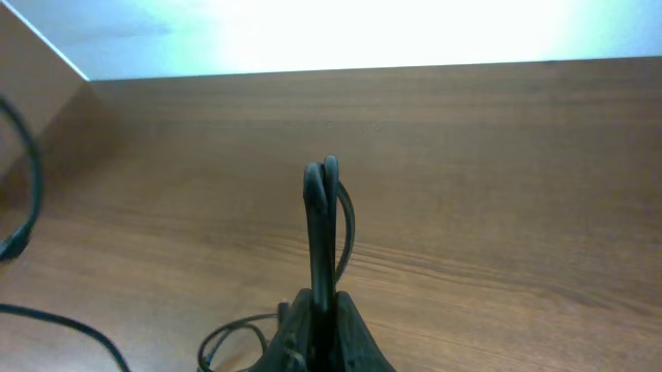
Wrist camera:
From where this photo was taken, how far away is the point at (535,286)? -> I'd say 15.6 in.
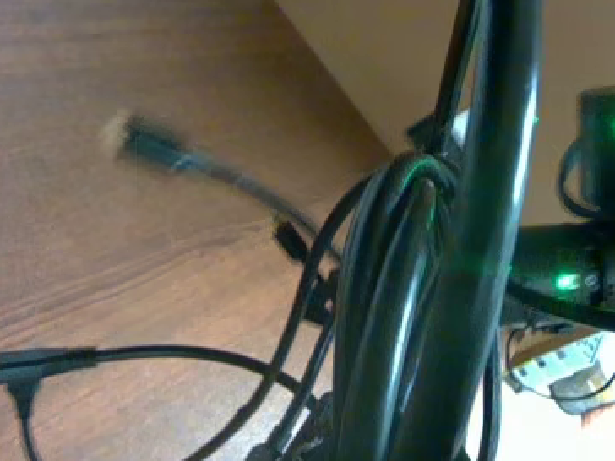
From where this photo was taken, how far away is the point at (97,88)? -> I'd say 27.4 in.
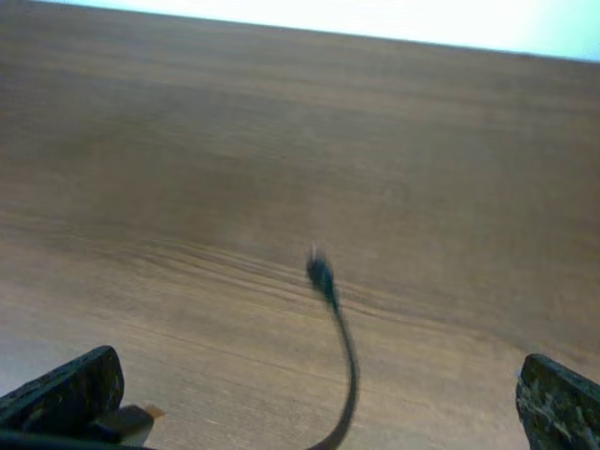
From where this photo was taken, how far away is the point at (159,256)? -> I'd say 18.7 in.
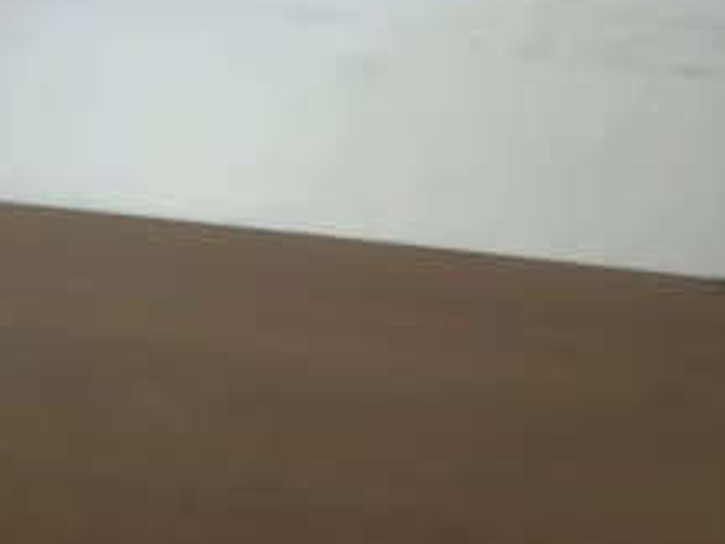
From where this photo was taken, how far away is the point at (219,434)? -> I'd say 17.6 in.
